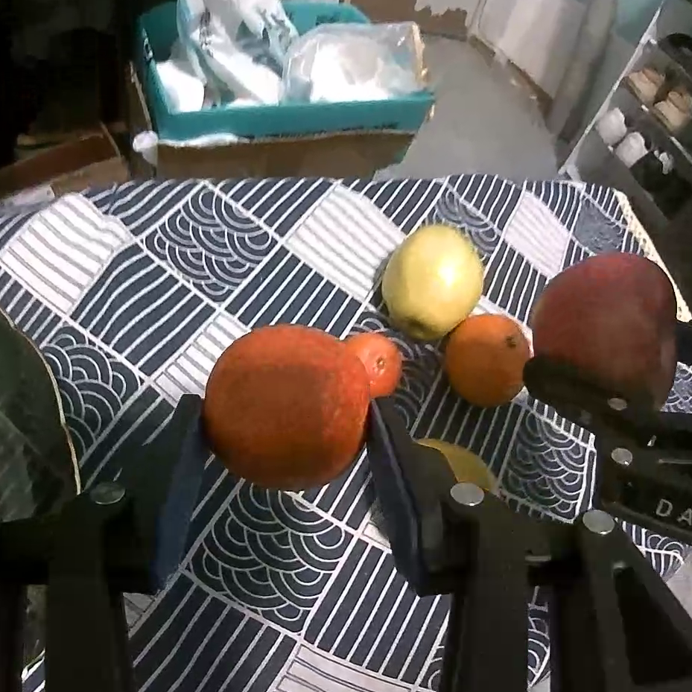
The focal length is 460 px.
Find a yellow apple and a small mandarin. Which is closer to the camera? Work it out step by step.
Yellow apple: at (433, 281), depth ≈ 28.7 cm
Small mandarin: at (381, 363), depth ≈ 25.4 cm
Compare the depths: 25.4 < 28.7
Closer: small mandarin
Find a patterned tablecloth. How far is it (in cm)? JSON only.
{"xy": [168, 263], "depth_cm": 29.5}
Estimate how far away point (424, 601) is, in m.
0.207
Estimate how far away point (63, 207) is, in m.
0.292
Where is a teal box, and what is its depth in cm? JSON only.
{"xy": [287, 114], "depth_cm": 47.2}
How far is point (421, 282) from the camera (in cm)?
29.0
